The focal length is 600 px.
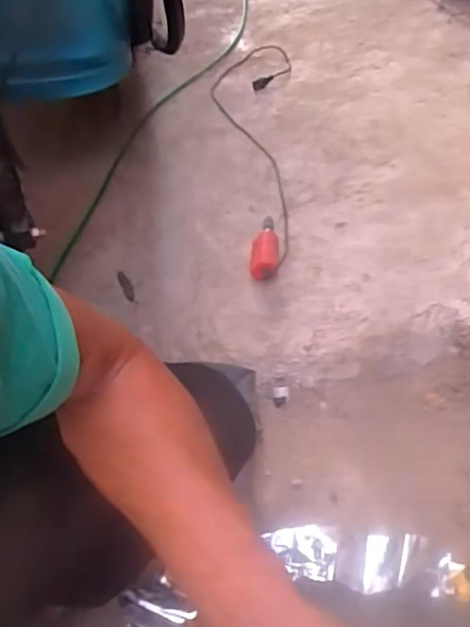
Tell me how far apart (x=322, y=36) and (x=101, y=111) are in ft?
2.086

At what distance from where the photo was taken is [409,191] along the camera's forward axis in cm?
113.1

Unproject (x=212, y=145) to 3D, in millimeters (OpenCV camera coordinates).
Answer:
(-46, -371, 1322)

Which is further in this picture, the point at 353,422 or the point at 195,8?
the point at 195,8

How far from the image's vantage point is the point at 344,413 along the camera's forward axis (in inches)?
36.05

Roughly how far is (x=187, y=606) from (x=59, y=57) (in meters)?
0.889

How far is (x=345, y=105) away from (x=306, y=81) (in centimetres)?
17.4

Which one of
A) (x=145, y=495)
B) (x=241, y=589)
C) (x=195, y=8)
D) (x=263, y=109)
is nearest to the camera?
(x=241, y=589)

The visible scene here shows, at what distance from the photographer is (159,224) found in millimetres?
1220

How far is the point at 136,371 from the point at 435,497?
0.546 meters

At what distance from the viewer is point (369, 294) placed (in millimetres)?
973

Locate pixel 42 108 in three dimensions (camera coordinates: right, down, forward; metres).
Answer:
(-0.434, -0.467, 1.396)

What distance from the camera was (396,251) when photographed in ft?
3.399

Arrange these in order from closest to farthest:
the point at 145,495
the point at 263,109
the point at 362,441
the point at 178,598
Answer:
the point at 145,495 → the point at 178,598 → the point at 362,441 → the point at 263,109

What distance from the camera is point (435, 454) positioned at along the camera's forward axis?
86.7 centimetres

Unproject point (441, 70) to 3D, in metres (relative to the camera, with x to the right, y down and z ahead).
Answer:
(0.497, -0.584, 1.385)

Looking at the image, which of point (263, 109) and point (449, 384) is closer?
point (449, 384)

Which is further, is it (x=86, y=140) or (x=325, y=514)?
(x=86, y=140)

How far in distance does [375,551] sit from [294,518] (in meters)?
0.118

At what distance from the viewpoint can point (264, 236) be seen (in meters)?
1.061

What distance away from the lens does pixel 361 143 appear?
48.90 inches

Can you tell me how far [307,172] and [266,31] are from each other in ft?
2.226

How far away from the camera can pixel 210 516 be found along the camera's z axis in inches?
16.26
